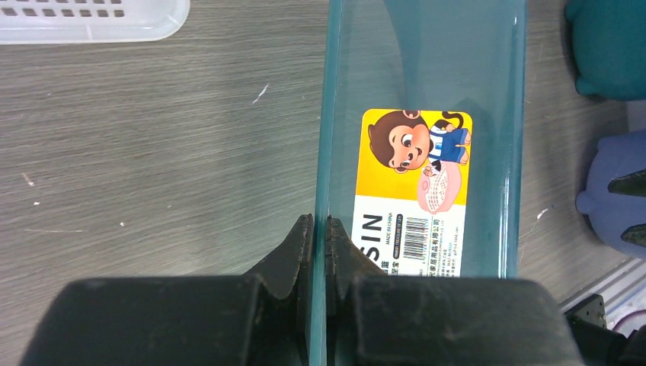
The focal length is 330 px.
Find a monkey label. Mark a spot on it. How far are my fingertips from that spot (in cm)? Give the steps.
Where the fingertips would meet: at (317, 224), depth ≈ 14.9 cm
Monkey label: at (416, 141), depth ≈ 15.4 cm
Ahead = object depth - fingertip depth = 15.4 - 14.9 = 0.5 cm
Right of the fingertips ≈ 4.6 cm
Down from the fingertips ≈ -3.8 cm
Total distance = √(ahead² + right² + down²) = √(0.5² + 4.6² + (-3.8)²) = 6.0 cm
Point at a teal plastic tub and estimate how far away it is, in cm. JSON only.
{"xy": [440, 61], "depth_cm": 16.7}
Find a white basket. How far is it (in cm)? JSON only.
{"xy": [36, 20], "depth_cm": 22.4}
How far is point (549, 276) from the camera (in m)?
0.50
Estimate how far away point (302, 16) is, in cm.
31.9
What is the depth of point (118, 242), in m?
0.26
